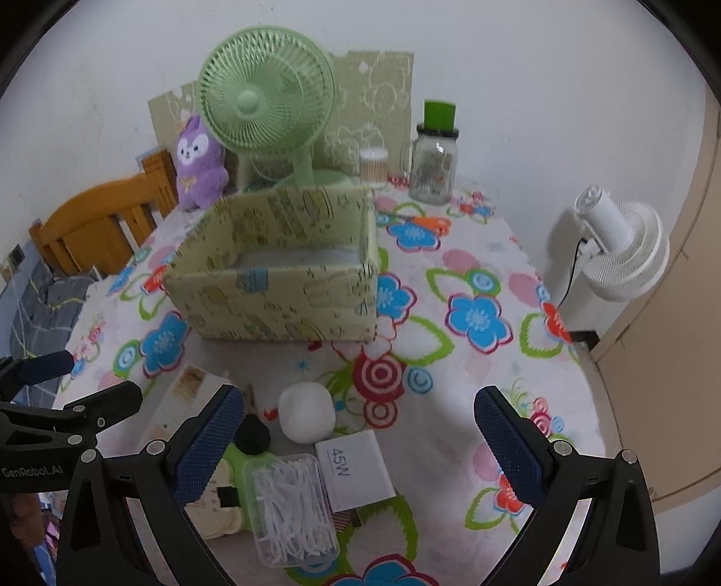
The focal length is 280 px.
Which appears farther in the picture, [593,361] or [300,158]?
[593,361]

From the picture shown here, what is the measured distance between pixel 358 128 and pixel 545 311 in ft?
1.57

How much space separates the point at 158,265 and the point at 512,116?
754 millimetres

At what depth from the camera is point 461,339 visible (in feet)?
0.89

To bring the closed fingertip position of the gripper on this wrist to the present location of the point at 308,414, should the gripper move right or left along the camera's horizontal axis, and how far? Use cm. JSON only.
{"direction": "left", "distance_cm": 4.1}

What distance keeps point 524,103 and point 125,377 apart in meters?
0.84

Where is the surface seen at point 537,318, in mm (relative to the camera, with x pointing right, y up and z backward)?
(217, -11, -286)

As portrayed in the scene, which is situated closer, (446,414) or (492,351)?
(446,414)

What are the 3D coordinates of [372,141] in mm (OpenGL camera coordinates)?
(30, 348, -502)

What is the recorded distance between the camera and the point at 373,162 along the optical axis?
462 mm

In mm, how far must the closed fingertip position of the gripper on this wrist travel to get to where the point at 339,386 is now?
121

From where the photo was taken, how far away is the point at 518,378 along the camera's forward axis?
0.778ft

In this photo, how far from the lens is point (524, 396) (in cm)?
22.4

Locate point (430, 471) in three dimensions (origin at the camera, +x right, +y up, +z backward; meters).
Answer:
(0.057, -0.130, -0.189)

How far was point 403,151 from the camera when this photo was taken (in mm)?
516

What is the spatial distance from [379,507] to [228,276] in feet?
0.71

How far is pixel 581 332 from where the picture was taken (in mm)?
1026

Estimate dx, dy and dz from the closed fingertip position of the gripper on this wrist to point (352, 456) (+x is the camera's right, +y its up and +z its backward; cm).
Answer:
(-0.6, -6.9, -4.9)

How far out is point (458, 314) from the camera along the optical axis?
29.4 cm

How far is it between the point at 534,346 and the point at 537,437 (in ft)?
0.78

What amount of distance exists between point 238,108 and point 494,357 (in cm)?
43.2

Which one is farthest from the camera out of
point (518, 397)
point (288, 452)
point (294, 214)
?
point (294, 214)

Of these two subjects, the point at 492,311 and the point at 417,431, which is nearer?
the point at 417,431

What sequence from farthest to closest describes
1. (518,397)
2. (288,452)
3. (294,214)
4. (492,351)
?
(294,214) → (492,351) → (518,397) → (288,452)

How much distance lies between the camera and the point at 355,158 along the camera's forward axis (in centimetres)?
53.3

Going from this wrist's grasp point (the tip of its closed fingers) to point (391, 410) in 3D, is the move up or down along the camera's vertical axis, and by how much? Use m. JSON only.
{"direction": "down", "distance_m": 0.051}

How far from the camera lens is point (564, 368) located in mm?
239
